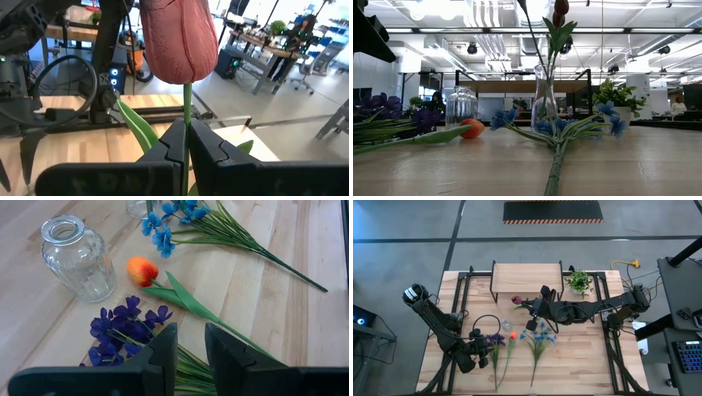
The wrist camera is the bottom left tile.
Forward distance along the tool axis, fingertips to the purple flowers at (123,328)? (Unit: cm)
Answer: 7.4
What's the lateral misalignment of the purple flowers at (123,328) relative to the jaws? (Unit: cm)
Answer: left by 6.9
